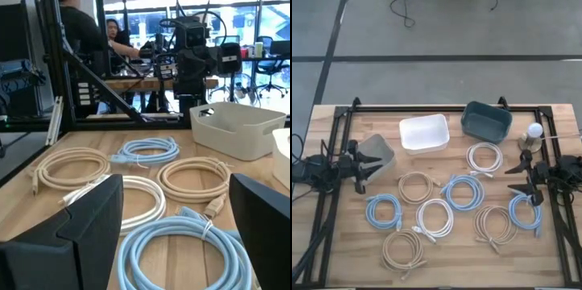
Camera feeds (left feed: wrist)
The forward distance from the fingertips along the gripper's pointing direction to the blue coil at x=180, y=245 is 17 cm.
